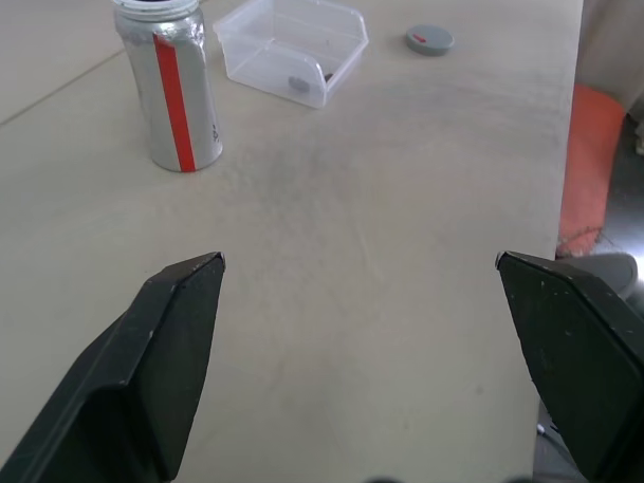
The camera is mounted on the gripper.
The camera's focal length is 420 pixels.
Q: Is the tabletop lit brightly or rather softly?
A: The tabletop is lit rather softly, with muted, even light.
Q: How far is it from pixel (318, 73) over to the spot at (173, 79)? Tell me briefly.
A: ~122 mm
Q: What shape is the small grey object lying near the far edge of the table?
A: It is a flat, round disc.
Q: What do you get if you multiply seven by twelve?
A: Seven times twelve is eighty-four.
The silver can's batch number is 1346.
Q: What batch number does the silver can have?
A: 1346
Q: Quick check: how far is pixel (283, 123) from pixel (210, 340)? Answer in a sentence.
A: The distance is about 266 mm.
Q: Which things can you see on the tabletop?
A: A can, a clear plastic bin and a grey disc
